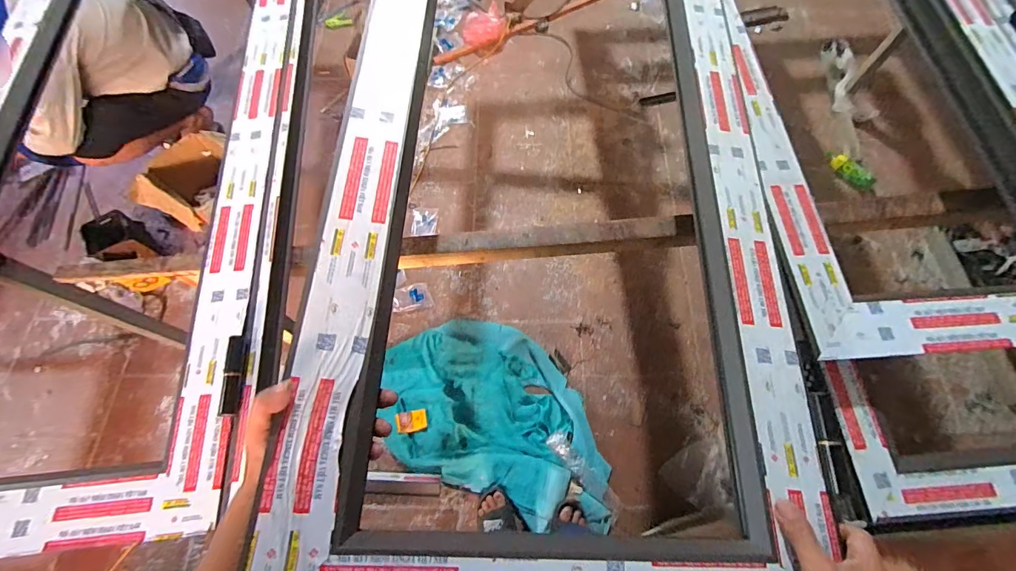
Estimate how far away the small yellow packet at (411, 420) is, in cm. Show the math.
Endpoints: (396, 425), (427, 419)
Real size ~ 10.3 cm
Apparent size = sqrt((427 - 396)**2 + (425 - 419)**2) = 32 px
Focal length ~ 430 px
Depth = focal length * real size / apparent size = 430 * 10.3 / 32 = 138.4 cm
